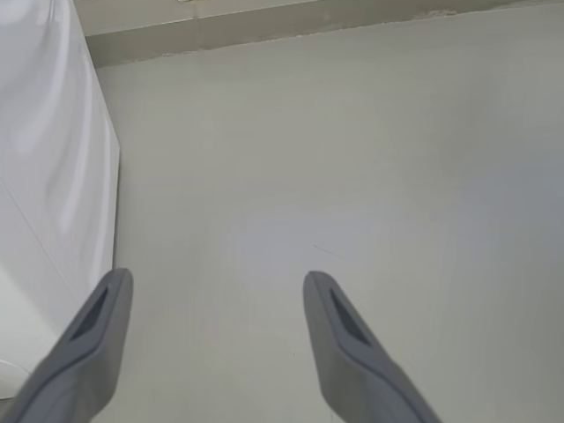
1. Given point (279, 284) and point (363, 25), return the one farther from the camera.
point (363, 25)
2. Report the depth value at point (421, 270).
515 millimeters
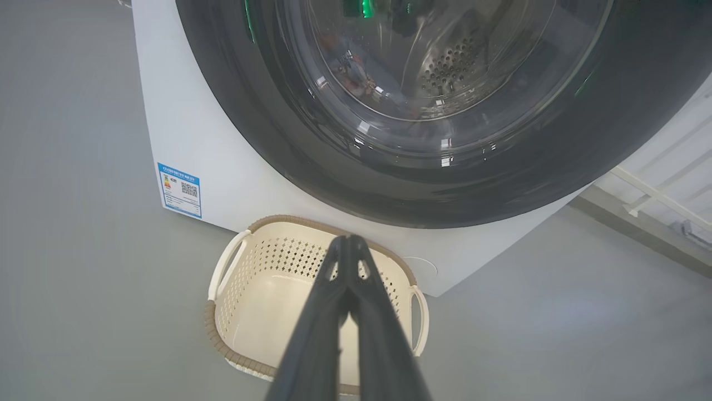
3. Given point (173, 379) and point (59, 236), return the one farther from the camera.
point (59, 236)
4. Report the depth value at point (638, 301).
907 millimeters
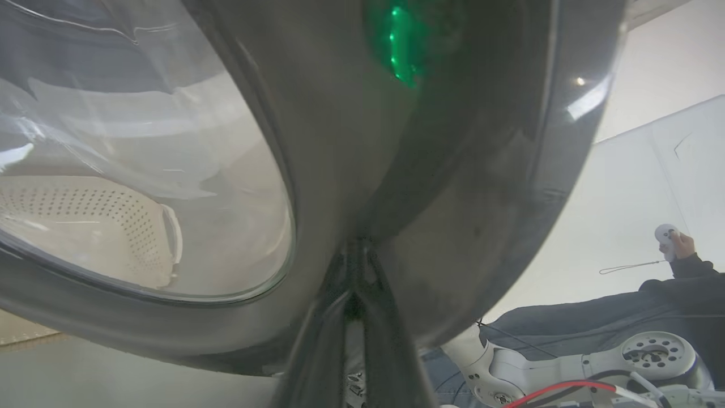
5. Report the depth value at point (150, 389).
460 millimeters
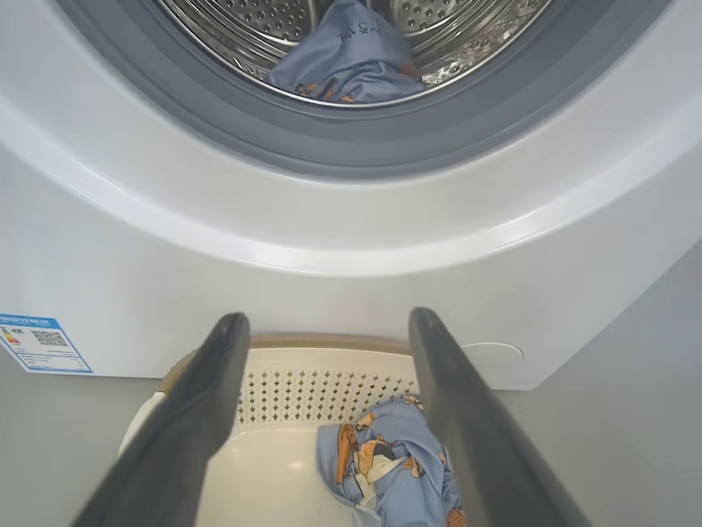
6. Report the depth value at point (326, 214).
295 millimeters
